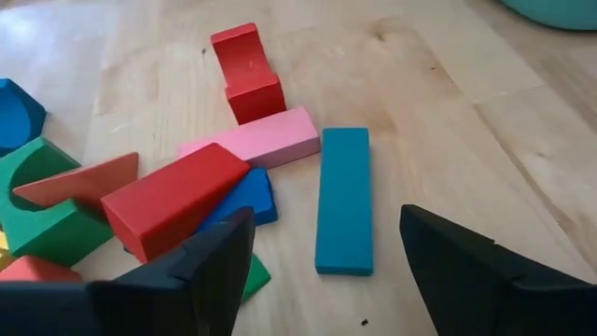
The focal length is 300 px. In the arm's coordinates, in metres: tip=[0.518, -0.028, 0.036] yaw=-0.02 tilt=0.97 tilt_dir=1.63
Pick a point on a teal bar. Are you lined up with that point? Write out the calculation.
Teal bar: pixel (344, 200)
Spot straight below the gripper: (331, 247)
Error right in the picture ≈ 0.008 m
Error up in the picture ≈ 0.022 m
Picture right, in the arm's axes = (cos(yaw), sin(yaw)) = (cos(-0.02), sin(-0.02)) = (1.000, -0.020)
Picture up, in the arm's axes = (-sin(yaw), cos(yaw)) = (0.020, 1.000)
Move = error right * picture right + error up * picture up = 0.008 * (1.000, -0.020) + 0.022 * (0.020, 1.000) = (0.008, 0.022) m
New position = tip + move = (0.518, -0.028) + (0.008, 0.022) = (0.526, -0.006) m
Distance to move = sqrt(0.008^2 + 0.022^2) = 0.023 m
Lined up (within 0.02 m)? 0.023 >= 0.02, so no
